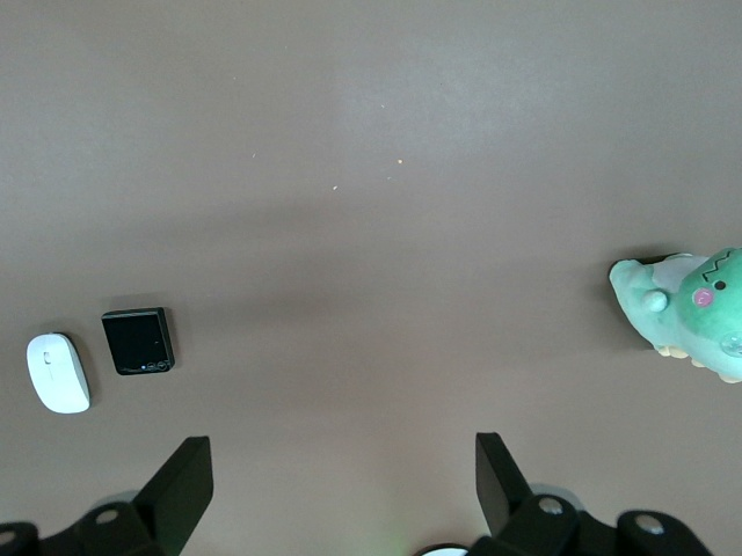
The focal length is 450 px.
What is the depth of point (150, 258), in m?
0.539
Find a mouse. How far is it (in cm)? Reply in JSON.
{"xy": [58, 372], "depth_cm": 55.2}
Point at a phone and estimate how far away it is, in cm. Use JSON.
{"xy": [138, 341], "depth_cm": 55.1}
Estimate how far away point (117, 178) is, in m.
0.512
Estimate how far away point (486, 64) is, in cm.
48.5
